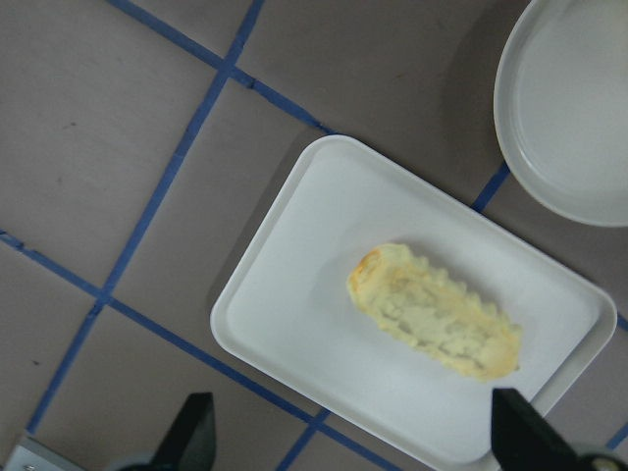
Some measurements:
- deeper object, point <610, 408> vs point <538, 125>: Point <610, 408>.
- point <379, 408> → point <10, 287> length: 37.0 centimeters.
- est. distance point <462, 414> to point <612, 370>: 13.8 centimeters.
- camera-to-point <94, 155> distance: 39.8 centimeters.
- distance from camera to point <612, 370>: 40.6 centimeters.
